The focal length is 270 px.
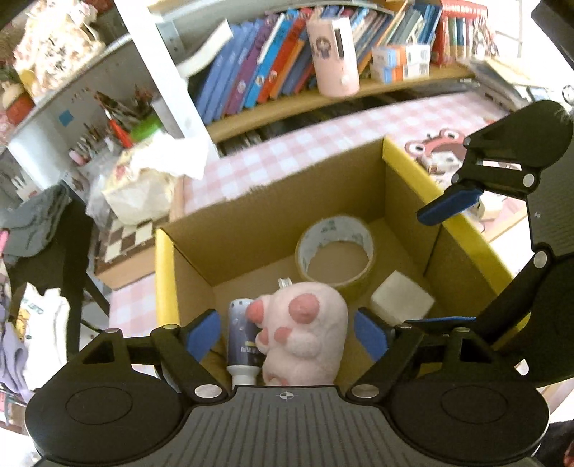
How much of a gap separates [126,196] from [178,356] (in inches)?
12.08

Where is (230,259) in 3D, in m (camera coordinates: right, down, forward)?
(-0.064, 0.013, 0.292)

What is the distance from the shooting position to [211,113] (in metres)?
0.496

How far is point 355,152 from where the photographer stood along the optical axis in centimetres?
23.5

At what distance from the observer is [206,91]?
46.0 centimetres

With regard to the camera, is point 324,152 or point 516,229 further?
point 324,152

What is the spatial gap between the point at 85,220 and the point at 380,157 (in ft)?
1.962

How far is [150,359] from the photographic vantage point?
0.083 metres

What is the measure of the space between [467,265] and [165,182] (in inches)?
13.75

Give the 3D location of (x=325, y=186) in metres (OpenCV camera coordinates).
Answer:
(0.036, -0.060, 0.254)

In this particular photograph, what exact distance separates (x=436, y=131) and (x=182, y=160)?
435 mm

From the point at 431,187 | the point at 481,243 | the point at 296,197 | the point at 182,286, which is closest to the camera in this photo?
the point at 481,243

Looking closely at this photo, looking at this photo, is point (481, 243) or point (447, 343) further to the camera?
point (481, 243)

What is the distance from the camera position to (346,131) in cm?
45.6

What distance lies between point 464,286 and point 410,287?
0.056 meters

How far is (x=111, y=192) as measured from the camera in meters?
0.298

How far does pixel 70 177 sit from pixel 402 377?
0.776 m

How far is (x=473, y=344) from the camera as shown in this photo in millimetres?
73

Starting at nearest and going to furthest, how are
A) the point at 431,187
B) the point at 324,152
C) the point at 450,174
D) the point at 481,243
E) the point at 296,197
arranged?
the point at 481,243, the point at 431,187, the point at 296,197, the point at 450,174, the point at 324,152

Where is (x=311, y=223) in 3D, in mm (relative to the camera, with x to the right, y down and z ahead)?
(25, -26, 287)

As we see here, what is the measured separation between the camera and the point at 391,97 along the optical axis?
640mm

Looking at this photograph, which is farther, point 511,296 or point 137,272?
point 137,272

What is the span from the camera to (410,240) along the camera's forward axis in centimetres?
26.7
